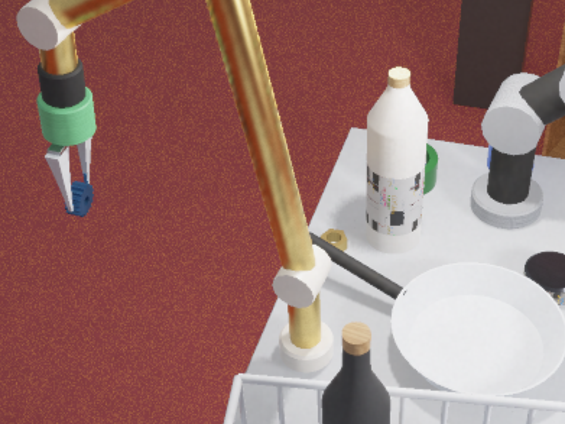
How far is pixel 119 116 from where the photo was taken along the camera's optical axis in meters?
2.881

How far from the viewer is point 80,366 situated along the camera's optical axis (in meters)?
2.132

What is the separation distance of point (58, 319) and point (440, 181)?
1.135 meters

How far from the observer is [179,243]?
242.6 centimetres

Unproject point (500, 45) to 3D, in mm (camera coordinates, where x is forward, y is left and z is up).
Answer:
(2642, -647, 493)

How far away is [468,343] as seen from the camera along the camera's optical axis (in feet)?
4.185

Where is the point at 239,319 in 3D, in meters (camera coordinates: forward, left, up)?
(2.217, 0.107, -0.263)

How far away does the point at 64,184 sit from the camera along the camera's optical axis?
119.9 cm

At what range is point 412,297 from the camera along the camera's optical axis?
4.304 ft

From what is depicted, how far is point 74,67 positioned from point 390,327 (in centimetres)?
58.0

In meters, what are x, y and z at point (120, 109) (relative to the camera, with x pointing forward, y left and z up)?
(2.911, 0.529, 0.336)

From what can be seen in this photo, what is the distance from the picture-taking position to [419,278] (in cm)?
132.0

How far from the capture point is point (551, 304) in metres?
1.273

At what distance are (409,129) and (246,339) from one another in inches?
40.70

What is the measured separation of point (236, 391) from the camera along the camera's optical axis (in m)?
1.068
